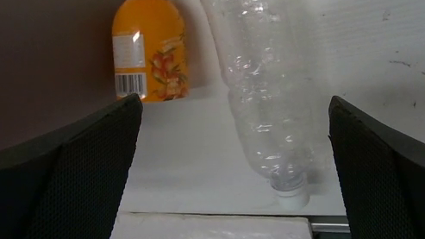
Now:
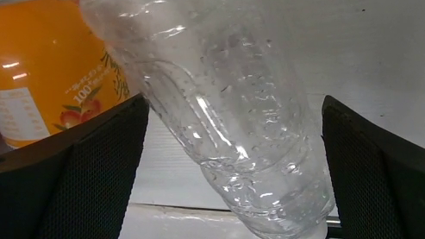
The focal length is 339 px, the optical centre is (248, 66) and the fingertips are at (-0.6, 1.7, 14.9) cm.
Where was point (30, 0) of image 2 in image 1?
out of view
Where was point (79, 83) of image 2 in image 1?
[167, 40]
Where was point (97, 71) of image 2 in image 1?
[177, 39]
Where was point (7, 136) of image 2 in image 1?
[118, 67]
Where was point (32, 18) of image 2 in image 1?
[152, 4]
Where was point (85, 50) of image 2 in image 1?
[173, 26]
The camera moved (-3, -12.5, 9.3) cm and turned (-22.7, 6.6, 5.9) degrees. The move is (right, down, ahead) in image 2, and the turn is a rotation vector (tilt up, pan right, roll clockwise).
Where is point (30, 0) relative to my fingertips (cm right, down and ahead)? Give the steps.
Match in image 1: out of view, so can't triangulate
Estimated depth ≈ 14.3 cm
Right of the camera = (x − centre x) × depth ÷ focal length = (30 − 248) × 14.3 ÷ 339 = -9.2 cm
Down from the camera = (y − centre y) × depth ÷ focal length = (0 − 66) × 14.3 ÷ 339 = -2.8 cm
Offset = (right, down, depth) − fingertips = (-9.2, -2.8, 14.3) − (-0.6, 1.7, 14.9) = (-8.6, -4.5, -0.6) cm
Would the fingertips close on that exact spot? no
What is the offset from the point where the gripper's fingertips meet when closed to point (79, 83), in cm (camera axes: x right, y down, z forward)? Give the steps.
Match in image 1: (167, 40)
Lens distortion: small
With the camera's turn undone = (167, 40) rotated by (22.7, -6.6, -5.9) degrees = (101, -99)
Shift in y = -99 − 83 = -182 px
Pixels from centre = -99 − 66 = -165 px
Depth = (focal length × move down − pixels from centre × move ahead) ÷ shift = (339 × (-12.5) − (-165) × 9.3) ÷ (-182) = (-4237.5 − (-1534.5)) ÷ (-182) = -2703 ÷ (-182) = 14.9 cm
Right of the camera = (x − centre x) × depth ÷ focal length = (79 − 248) × 14.9 ÷ 339 = -7.4 cm
Down from the camera = (y − centre y) × depth ÷ focal length = (83 − 66) × 14.9 ÷ 339 = 0.7 cm
Offset = (right, down, depth) − fingertips = (-7.4, 0.7, 14.9) − (-0.6, 1.7, 14.9) = (-6.8, -1.0, 0.0) cm
Would the fingertips close on that exact spot? no
